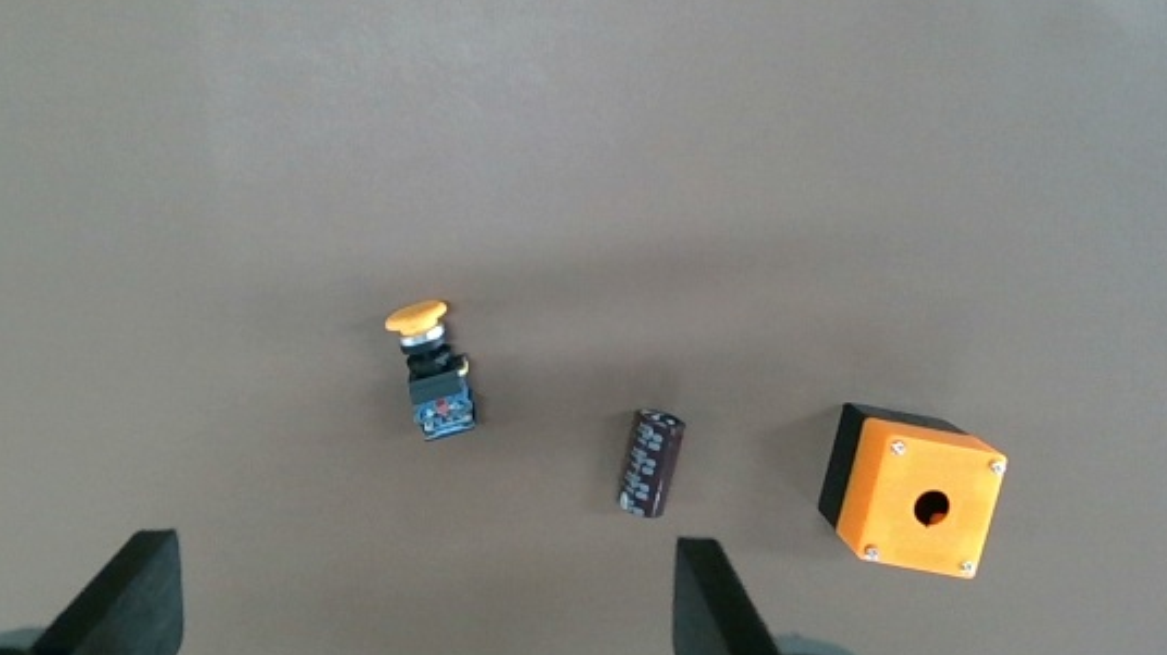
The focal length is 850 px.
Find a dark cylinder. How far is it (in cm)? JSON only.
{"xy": [652, 462], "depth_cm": 51.8}
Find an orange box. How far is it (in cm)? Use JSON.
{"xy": [913, 490], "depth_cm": 48.2}
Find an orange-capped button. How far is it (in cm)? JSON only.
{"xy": [434, 371], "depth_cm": 51.0}
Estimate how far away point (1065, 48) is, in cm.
50.7
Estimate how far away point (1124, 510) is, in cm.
54.8
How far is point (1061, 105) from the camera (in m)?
0.512
